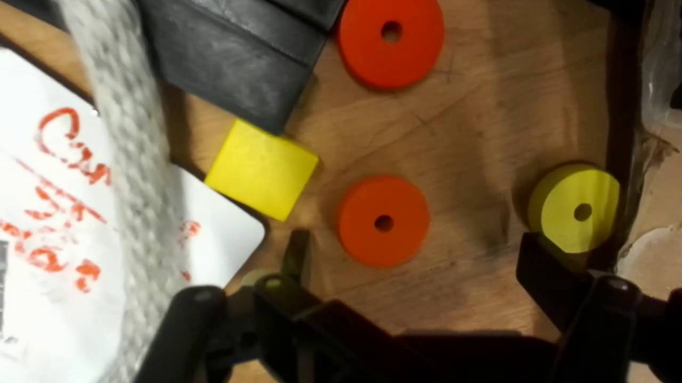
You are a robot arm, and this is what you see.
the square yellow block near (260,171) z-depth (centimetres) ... 14
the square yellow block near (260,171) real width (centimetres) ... 3
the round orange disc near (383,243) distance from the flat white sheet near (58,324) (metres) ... 0.13
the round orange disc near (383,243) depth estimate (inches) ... 6
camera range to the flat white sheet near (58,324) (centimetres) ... 15
